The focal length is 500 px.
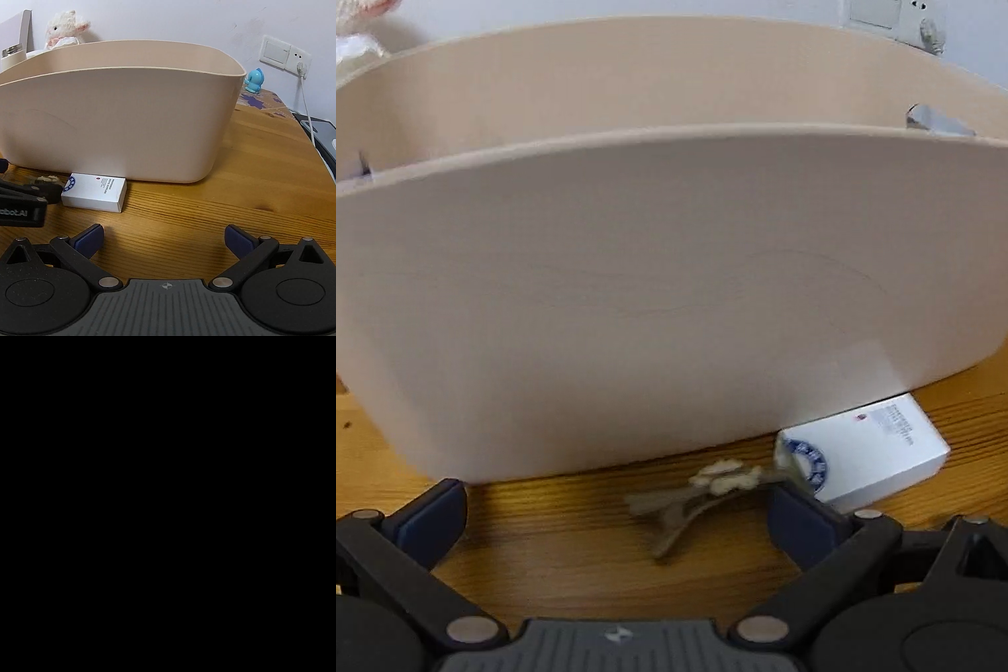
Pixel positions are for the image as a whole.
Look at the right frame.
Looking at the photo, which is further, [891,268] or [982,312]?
[982,312]

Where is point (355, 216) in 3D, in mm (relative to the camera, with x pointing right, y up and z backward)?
(-54, 22, -71)

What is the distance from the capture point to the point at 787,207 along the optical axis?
9.5 cm

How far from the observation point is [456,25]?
1.357 ft

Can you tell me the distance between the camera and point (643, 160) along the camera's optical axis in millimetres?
79

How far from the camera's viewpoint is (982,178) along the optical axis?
104 millimetres

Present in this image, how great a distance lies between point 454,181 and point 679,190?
3.9 centimetres

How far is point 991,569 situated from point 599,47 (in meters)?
0.276

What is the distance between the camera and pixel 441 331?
0.312ft

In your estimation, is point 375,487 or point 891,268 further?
point 375,487

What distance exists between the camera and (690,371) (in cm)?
12.6

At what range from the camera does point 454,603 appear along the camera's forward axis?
6.1 cm

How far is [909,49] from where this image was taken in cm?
23.0

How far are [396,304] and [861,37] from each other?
301 millimetres

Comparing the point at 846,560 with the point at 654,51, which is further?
the point at 654,51

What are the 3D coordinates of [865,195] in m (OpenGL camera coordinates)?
(0.042, 0.030, -0.097)
